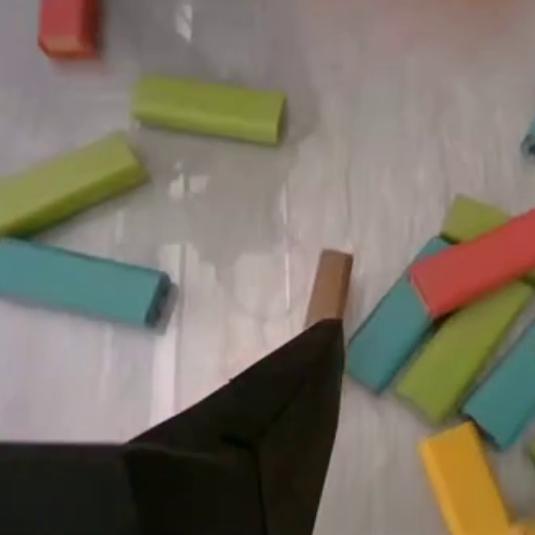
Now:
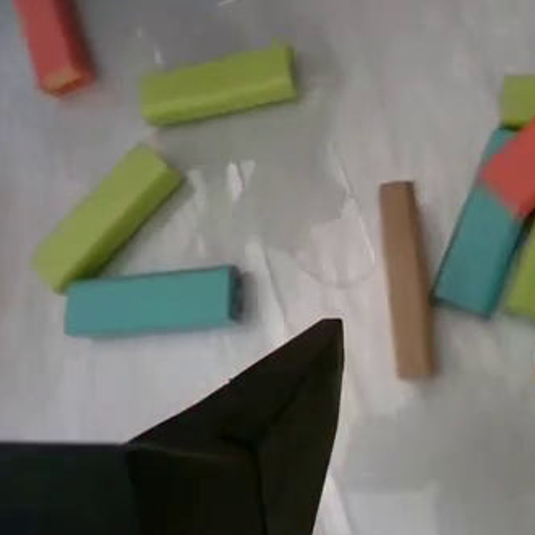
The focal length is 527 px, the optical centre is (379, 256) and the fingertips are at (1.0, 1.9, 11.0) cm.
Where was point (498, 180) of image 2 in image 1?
[423, 280]
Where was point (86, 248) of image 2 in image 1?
[28, 209]
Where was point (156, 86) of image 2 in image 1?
[153, 86]
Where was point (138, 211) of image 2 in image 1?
[93, 192]
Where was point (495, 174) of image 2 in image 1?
[423, 274]
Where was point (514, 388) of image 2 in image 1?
[380, 462]
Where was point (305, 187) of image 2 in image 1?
[255, 225]
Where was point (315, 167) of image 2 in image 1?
[269, 211]
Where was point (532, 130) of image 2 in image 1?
[465, 248]
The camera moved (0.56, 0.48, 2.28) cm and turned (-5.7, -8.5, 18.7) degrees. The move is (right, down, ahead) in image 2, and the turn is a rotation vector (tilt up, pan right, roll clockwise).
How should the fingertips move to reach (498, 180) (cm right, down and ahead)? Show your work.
In image 1: (423, 280)
Lens distortion: small
Without the rotation = (423, 280) rotated by (5.7, 8.5, -18.7) degrees = (499, 200)
Shift in y = 200 - 180 = 20 px
Pixels from centre = 200 - 256 = -56 px
Depth = (focal length * move down - pixels from centre * move ahead) / shift = (527 * 0.48 - (-56) * 2.28) / 20 = (252.96 - (-127.68)) / 20 = 380.64 / 20 = 19.0 cm
Right of the camera = (x - centre x) * depth / focal length = (498 - 379) * 19.0 / 527 = 4.3 cm
Down from the camera = (y - centre y) * depth / focal length = (180 - 256) * 19.0 / 527 = -2.7 cm
From the fingertips = (right, down, depth) - fingertips = (4.3, -2.7, 19.0) - (1.0, 1.9, 11.0) = (3.3, -4.6, 8.0) cm
Would closing now pinch that exact spot? no
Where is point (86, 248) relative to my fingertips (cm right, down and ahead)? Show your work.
In image 1: (28, 209)
Lens distortion: small
Without the rotation = (28, 209) rotated by (5.7, 8.5, -18.7) degrees = (125, 257)
Shift in x = 125 - 86 = 39 px
Pixels from centre = 125 - 379 = -254 px
Depth = (focal length * move right - pixels from centre * move ahead) / shift = (527 * 0.56 - (-254) * 2.28) / 39 = (295.12 - (-579.12)) / 39 = 874.24 / 39 = 22.4 cm
Right of the camera ~ -12.6 cm
Down from the camera ~ -0.3 cm
From the fingertips = (right, down, depth) - fingertips = (-12.6, -0.3, 22.4) - (1.0, 1.9, 11.0) = (-13.6, -2.2, 11.4) cm
Would closing now pinch that exact spot? no
